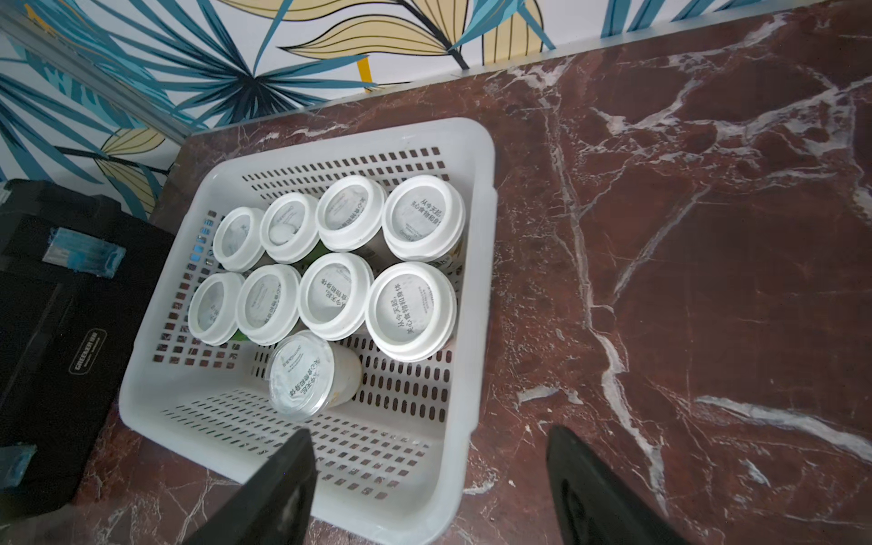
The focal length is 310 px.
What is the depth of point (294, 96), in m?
0.534
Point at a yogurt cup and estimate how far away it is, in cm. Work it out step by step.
Position in the image: (316, 371)
Opposite edges: (272, 362), (351, 397)
Apparent span = √((351 − 272)² + (397 − 362)²) = 86 px
Physical span ≈ 7.8 cm
Distance = focal length × physical span ÷ apparent span = 310 × 7.8 ÷ 86 = 28.1 cm
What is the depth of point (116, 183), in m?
0.612
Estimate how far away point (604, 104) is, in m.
0.311
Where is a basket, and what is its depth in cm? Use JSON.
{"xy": [392, 441], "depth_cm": 24.9}
